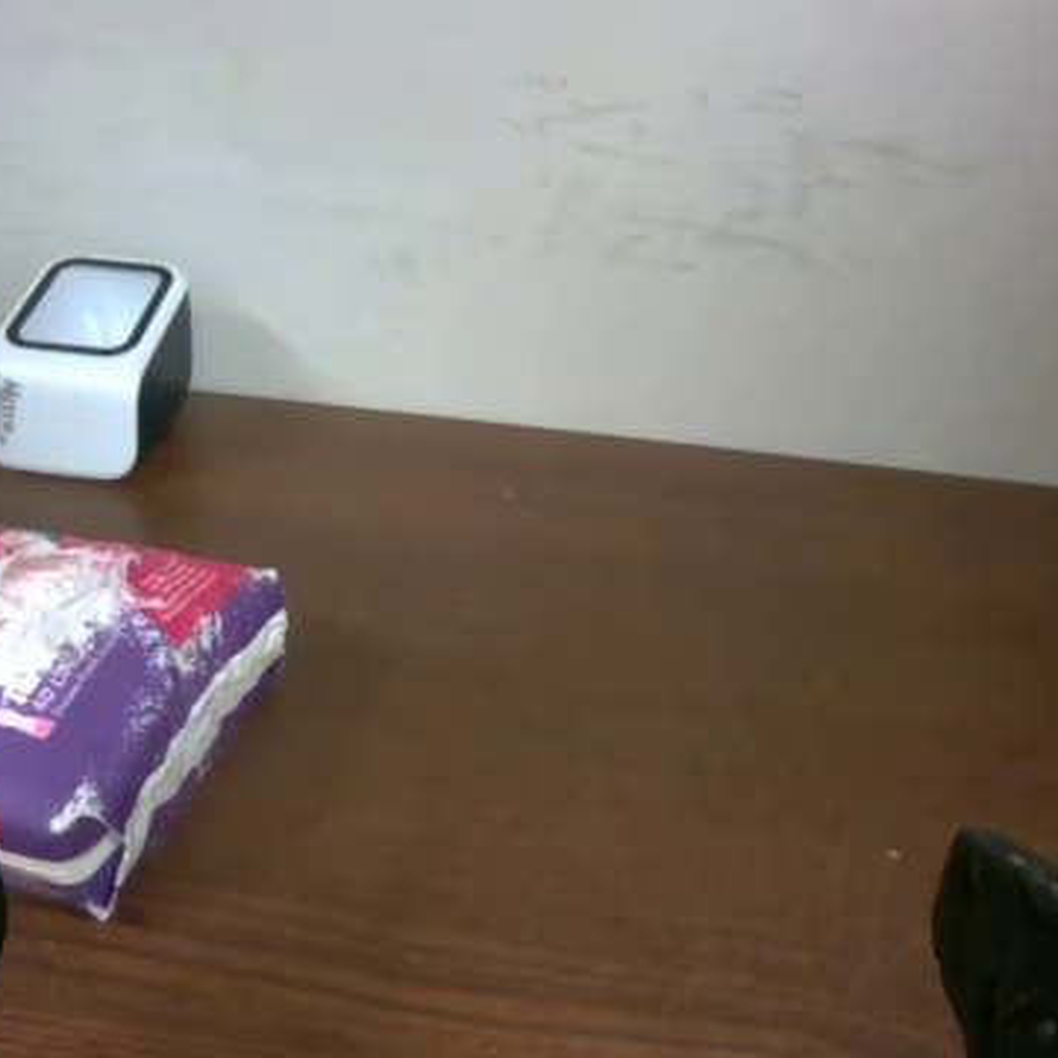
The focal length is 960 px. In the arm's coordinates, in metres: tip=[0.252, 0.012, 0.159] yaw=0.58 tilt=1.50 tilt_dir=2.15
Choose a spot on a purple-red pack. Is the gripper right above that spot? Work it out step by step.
Purple-red pack: at (19, 700)
Going straight down, the gripper lands: below the picture
Gap right in the picture ≈ -0.122 m
Gap up in the picture ≈ 0.148 m
Picture right, in the arm's axes = (cos(yaw), sin(yaw)) = (cos(0.58), sin(0.58)) = (0.836, 0.548)
Picture up, in the arm's axes = (-sin(yaw), cos(yaw)) = (-0.548, 0.836)
Move = gap right × picture right + gap up × picture up = -0.122 × (0.836, 0.548) + 0.148 × (-0.548, 0.836) = (-0.183, 0.057) m
Goal = tip + move = (0.252, 0.012) + (-0.183, 0.057) = (0.069, 0.069) m
Length of the move = √((-0.183)² + 0.057²) = 0.192 m
Lined up (within 0.02 m)? 0.192 ≥ 0.02, so no
